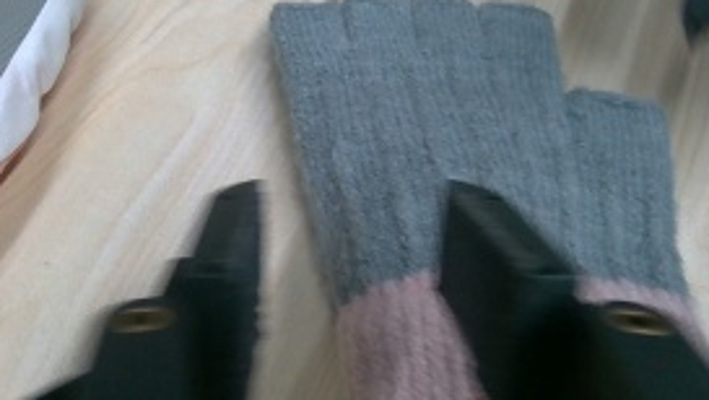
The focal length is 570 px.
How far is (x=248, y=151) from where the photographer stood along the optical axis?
0.174 meters

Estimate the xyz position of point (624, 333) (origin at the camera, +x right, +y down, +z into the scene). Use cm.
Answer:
(3.1, 1.6, 6.8)

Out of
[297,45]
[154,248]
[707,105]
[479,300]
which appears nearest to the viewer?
[479,300]

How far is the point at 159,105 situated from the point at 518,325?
138 mm

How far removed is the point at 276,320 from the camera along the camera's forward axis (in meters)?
0.154

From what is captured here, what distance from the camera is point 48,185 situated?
159 mm

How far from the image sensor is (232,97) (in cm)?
18.1

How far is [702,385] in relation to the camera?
0.060 metres

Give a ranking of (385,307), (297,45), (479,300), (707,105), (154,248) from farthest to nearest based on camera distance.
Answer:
(707,105), (297,45), (154,248), (385,307), (479,300)

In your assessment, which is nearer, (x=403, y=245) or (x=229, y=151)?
(x=403, y=245)

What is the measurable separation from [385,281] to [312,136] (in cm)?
5.1

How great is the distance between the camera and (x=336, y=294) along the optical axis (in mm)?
152

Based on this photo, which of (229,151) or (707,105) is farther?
(707,105)

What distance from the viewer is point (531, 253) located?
81 millimetres

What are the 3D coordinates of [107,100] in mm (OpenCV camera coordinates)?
(-79, -32, 174)

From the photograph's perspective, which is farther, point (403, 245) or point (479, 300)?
point (403, 245)

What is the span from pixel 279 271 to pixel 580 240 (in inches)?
3.22

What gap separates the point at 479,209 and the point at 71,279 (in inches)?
4.51

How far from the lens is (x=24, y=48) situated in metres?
0.149

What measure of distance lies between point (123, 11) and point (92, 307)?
0.104 metres

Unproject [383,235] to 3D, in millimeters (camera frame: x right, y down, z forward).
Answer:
(7, 9, 149)

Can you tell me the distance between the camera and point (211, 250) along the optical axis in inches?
3.03

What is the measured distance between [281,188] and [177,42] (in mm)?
65
